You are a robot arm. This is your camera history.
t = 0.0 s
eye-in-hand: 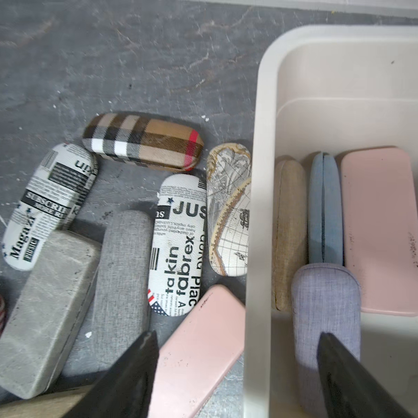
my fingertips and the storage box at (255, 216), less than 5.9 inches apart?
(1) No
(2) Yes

(2)

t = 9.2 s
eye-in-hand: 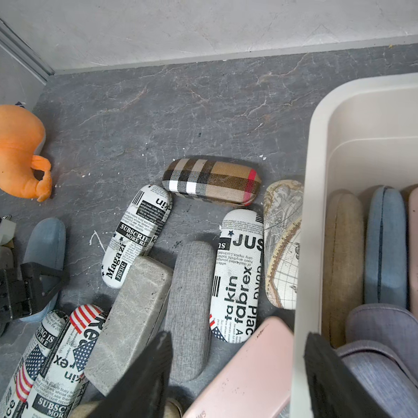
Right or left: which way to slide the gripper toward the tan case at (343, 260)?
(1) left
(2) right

(2)

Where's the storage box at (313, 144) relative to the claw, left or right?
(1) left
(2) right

(2)

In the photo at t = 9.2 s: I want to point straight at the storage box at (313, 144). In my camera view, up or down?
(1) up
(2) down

(1)

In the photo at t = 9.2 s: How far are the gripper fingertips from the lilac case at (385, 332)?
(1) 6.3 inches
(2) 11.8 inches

(1)

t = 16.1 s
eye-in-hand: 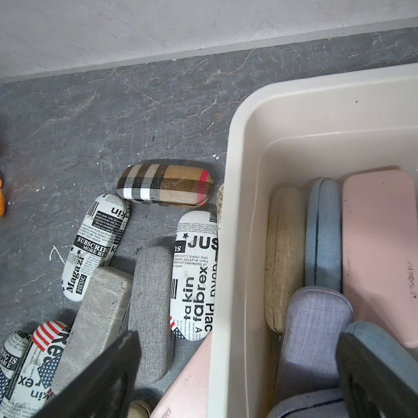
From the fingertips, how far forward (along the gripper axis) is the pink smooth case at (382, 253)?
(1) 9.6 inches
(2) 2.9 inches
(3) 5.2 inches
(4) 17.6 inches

(3)

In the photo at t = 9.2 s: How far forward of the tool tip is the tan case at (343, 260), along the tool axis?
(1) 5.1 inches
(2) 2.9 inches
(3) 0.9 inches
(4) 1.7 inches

(1)

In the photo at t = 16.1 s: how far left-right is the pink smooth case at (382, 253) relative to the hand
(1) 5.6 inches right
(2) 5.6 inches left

(1)

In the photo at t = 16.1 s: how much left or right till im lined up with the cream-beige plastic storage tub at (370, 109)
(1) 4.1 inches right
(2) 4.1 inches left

(1)

